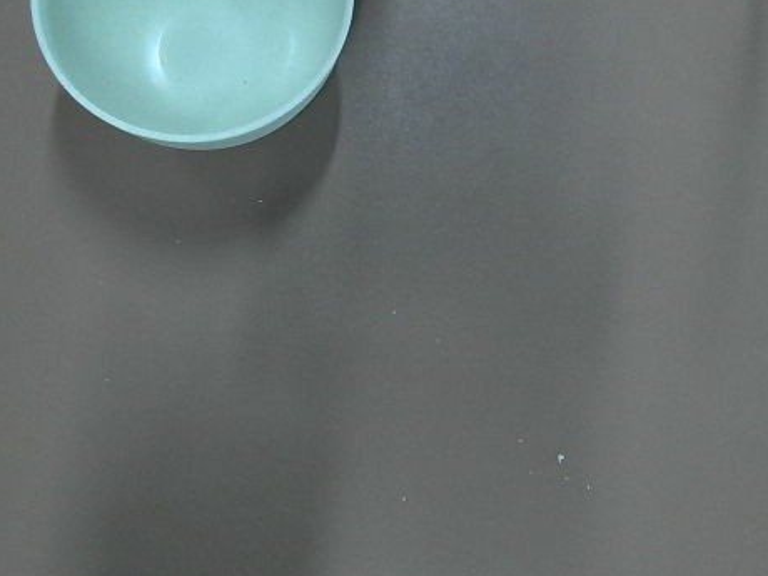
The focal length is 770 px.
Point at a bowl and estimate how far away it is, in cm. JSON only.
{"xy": [192, 17], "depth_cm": 37.5}
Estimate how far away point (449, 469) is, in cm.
34.8
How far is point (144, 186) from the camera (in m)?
0.37
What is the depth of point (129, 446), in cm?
34.6
